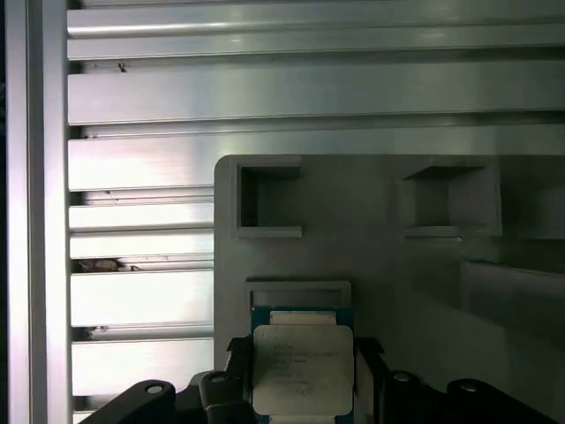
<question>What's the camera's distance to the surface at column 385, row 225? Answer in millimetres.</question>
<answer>approx. 199 millimetres</answer>
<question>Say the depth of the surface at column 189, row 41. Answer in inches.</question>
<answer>approx. 8.3 inches</answer>
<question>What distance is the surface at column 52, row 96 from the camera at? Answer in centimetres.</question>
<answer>approx. 20.8 centimetres</answer>
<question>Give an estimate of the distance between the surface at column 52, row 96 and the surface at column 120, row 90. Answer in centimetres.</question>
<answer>approx. 4.1 centimetres</answer>
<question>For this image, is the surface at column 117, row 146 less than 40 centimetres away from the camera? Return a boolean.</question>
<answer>true</answer>
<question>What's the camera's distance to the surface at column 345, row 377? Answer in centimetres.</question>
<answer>approx. 14.2 centimetres</answer>
